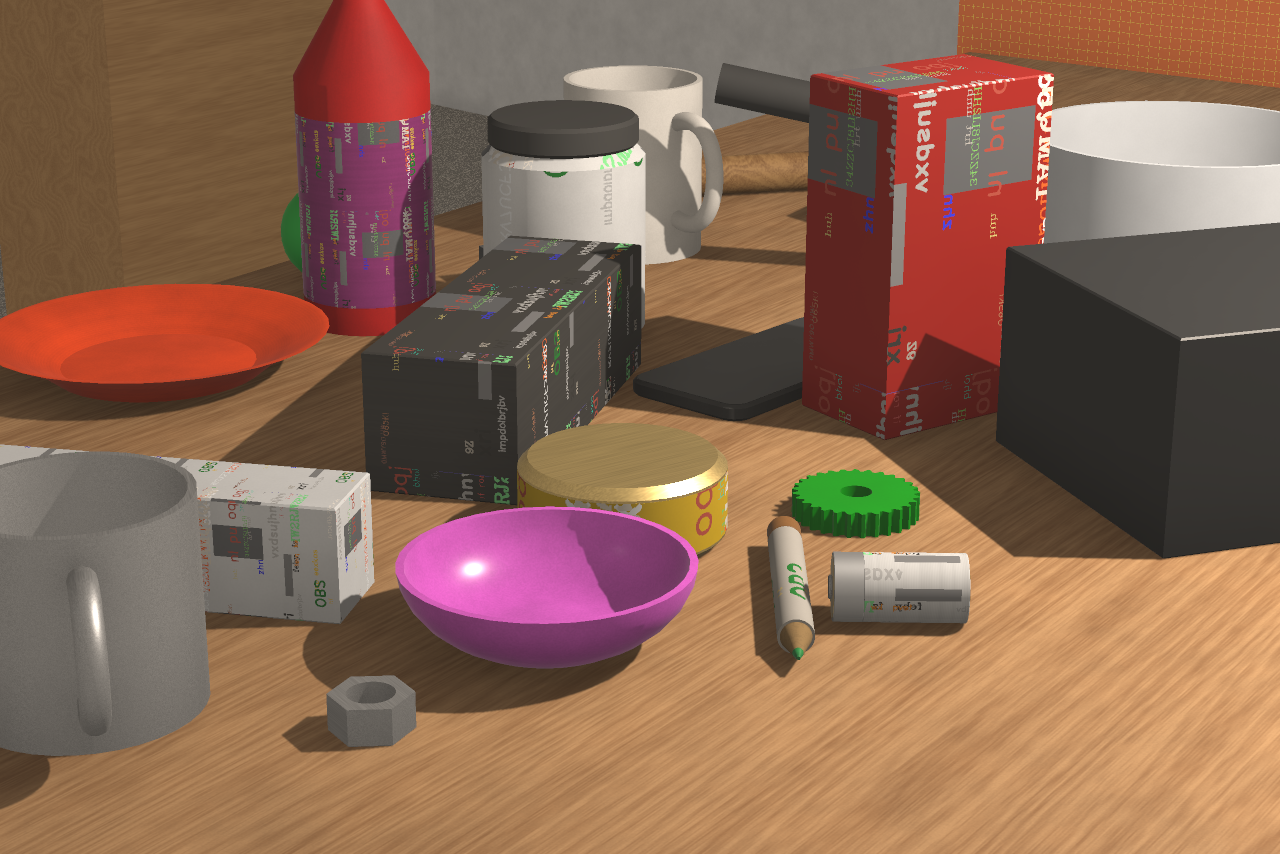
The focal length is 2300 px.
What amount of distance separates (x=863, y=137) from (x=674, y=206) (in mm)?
321

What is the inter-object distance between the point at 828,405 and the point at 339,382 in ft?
0.790

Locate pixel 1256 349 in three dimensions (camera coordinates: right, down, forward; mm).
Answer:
(240, -30, 898)

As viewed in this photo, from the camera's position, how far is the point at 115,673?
75.2cm

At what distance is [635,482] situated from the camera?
0.898m

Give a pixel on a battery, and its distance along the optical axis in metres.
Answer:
(899, 587), 0.843 metres

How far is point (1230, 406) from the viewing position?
35.53 inches

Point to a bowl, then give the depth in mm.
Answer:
[547, 583], 875 mm

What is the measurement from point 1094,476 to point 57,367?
1.670ft

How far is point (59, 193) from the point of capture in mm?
3487

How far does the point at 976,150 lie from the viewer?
1031 mm

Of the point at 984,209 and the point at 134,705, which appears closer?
the point at 134,705

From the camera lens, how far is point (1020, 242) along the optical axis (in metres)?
1.062

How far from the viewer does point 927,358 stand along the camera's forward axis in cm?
104.9

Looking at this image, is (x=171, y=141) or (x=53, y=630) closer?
(x=53, y=630)

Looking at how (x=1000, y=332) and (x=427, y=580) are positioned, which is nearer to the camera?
(x=427, y=580)

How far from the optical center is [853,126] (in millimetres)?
1023

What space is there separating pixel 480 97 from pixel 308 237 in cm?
456.3

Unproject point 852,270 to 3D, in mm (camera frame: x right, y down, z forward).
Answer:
(96, -71, 1043)
